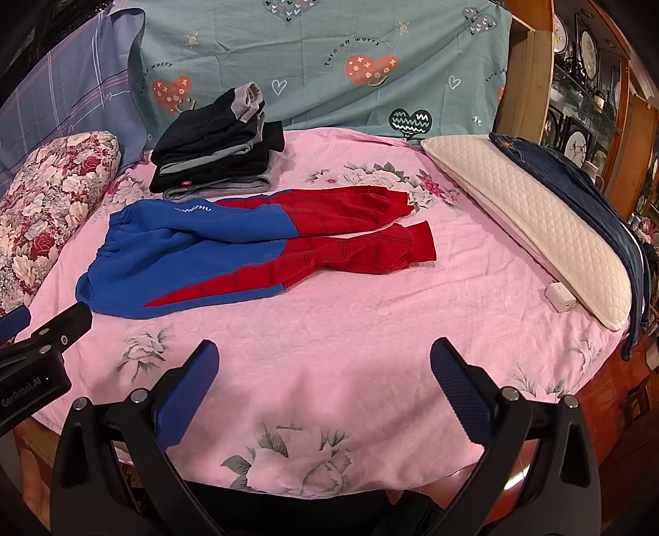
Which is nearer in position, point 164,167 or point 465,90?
point 164,167

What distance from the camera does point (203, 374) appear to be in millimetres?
91

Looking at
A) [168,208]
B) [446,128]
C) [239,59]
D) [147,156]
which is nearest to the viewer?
[168,208]

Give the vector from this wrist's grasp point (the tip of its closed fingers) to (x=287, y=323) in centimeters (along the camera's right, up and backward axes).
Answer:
(-4.4, -2.3, -14.5)

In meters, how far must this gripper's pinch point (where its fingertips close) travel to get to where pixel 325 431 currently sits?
0.11

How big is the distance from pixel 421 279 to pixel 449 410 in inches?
7.40

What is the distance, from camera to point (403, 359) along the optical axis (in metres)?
0.24

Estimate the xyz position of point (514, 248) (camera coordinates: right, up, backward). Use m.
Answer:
(0.384, 0.044, -0.411)

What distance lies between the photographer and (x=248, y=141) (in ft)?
1.31

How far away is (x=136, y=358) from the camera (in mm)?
214

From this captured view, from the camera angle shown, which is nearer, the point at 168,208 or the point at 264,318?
the point at 264,318

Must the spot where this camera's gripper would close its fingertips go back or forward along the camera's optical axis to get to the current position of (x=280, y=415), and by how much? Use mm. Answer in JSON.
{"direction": "forward", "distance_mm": 60}

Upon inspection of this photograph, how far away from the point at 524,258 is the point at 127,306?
26.26 inches

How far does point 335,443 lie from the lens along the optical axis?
0.550 ft

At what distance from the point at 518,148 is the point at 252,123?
63.2 cm

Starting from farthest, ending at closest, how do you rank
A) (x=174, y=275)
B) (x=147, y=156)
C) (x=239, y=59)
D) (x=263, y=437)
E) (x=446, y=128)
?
(x=446, y=128), (x=147, y=156), (x=239, y=59), (x=174, y=275), (x=263, y=437)

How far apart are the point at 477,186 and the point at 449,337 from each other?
0.40m

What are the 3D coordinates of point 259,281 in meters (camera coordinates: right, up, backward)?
(-0.079, -0.015, -0.292)

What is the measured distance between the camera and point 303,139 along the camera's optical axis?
606 millimetres

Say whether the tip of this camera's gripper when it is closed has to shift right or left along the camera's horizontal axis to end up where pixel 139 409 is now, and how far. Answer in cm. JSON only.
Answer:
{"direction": "left", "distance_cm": 6.0}

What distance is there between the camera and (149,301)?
268 mm

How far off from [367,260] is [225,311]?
0.607 feet

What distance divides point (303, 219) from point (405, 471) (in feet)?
1.16

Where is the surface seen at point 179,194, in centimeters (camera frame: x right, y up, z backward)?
(-30.4, 15.6, -44.8)

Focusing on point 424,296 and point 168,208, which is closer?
point 424,296

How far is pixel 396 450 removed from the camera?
0.519ft

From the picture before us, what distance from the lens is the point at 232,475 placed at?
0.451 ft
